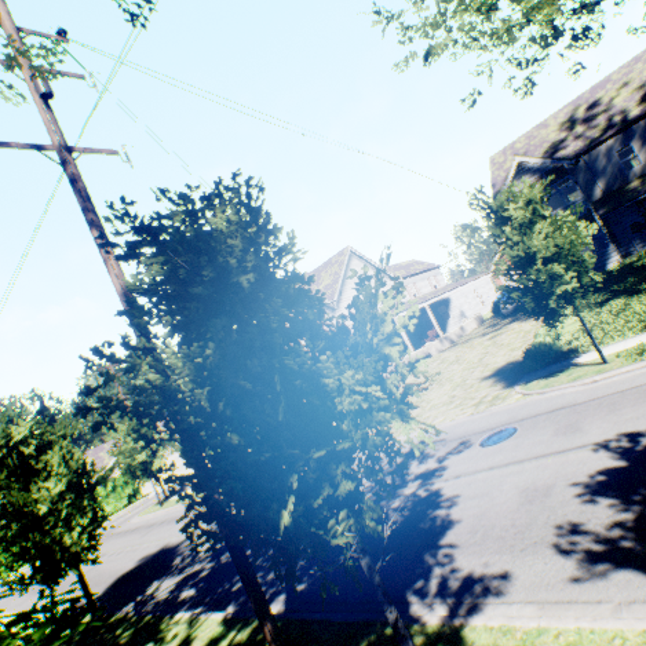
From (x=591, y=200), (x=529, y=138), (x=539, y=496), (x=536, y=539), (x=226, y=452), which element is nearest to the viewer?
(x=226, y=452)

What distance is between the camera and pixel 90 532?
13522 mm

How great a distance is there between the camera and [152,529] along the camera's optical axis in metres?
26.5

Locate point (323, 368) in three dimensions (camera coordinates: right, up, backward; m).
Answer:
(0.02, -0.39, -3.93)

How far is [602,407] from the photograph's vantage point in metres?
10.1

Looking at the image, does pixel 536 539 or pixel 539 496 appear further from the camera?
pixel 539 496

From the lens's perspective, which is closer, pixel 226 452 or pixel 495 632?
pixel 226 452

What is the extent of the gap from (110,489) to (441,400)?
134ft

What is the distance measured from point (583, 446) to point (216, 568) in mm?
10643

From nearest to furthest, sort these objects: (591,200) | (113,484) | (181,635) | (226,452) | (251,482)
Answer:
(226,452) → (251,482) → (181,635) → (591,200) → (113,484)

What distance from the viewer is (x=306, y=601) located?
28.9 feet

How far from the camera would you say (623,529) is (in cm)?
588

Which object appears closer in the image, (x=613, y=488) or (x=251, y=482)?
(x=251, y=482)

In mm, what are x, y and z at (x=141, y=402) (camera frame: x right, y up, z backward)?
(-1641, -711, -4253)

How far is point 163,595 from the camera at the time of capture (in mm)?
13765

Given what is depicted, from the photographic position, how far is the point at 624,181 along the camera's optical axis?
2438cm

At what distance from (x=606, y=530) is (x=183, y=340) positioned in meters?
6.18

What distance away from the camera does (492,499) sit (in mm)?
8662

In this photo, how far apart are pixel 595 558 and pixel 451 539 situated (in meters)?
2.83

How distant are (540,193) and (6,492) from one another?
57.3 ft

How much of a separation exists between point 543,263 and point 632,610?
10.1m

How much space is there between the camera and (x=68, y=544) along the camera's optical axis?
13.0m

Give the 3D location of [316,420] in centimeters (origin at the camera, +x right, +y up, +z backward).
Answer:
(-6, -118, -554)
